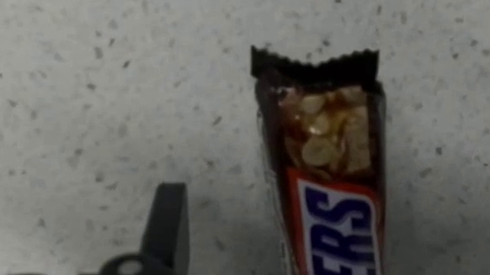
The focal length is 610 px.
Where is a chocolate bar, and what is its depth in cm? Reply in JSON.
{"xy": [319, 97], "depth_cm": 15.3}
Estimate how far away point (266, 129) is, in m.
0.163
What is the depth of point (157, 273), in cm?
11.0
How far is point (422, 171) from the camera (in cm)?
17.9
